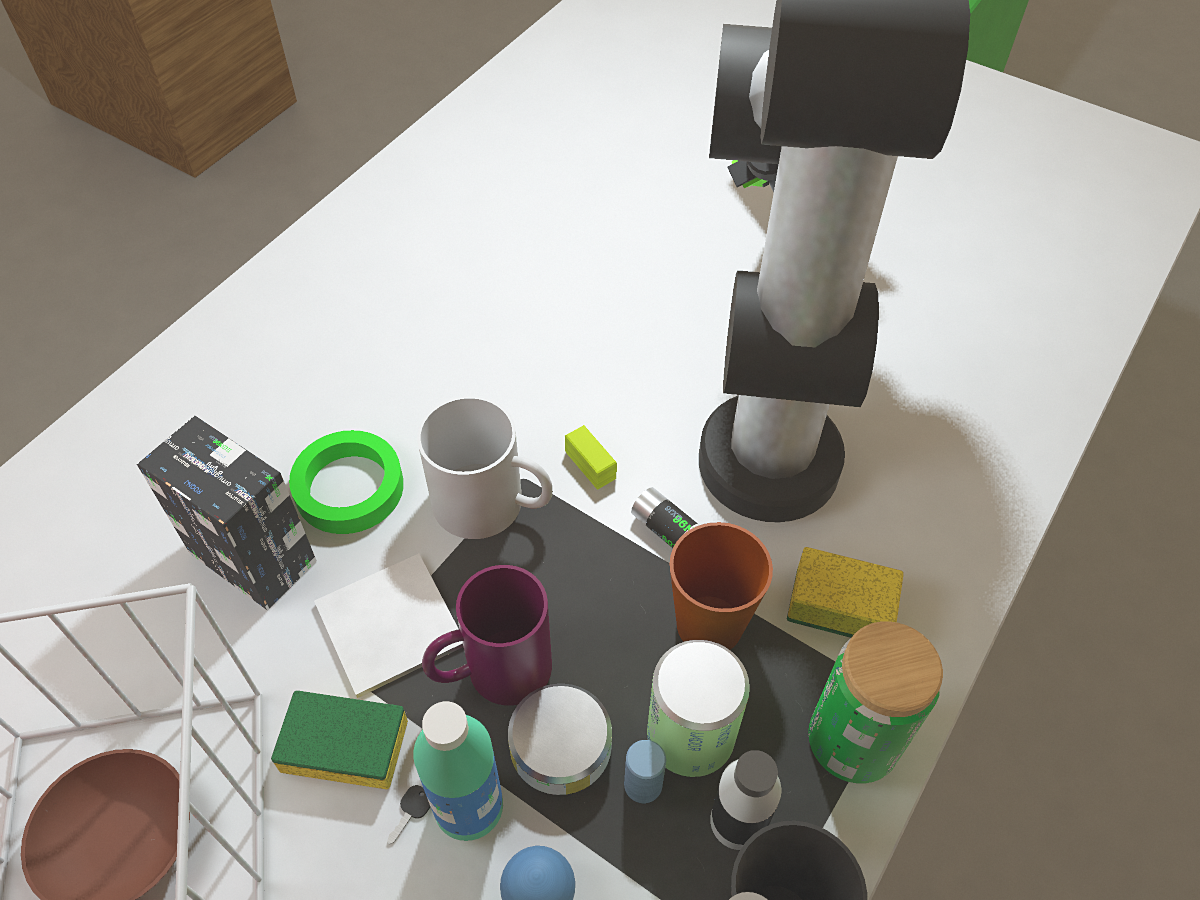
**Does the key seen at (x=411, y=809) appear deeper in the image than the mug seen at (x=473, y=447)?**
no

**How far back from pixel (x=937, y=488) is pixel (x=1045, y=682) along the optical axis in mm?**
664 mm

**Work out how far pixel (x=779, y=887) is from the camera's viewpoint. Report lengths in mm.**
831 mm

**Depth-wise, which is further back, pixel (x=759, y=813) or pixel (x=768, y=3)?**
pixel (x=768, y=3)

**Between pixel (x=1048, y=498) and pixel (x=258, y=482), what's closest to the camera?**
pixel (x=258, y=482)

